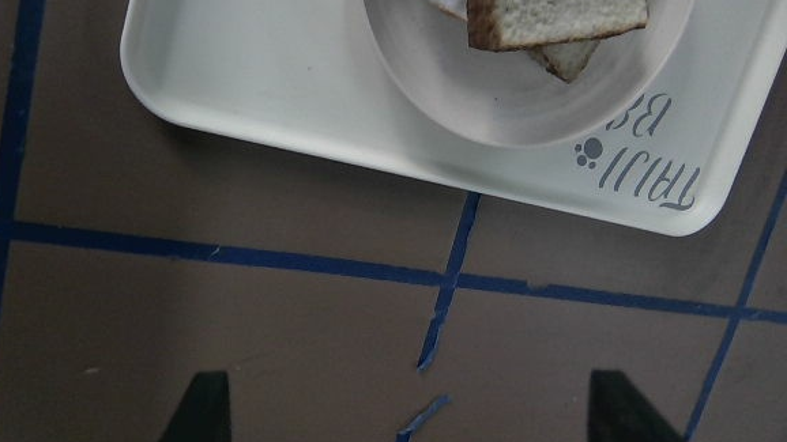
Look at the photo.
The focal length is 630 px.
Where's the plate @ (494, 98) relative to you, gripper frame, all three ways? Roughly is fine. 6 cm to the right, 7 cm up and 20 cm forward
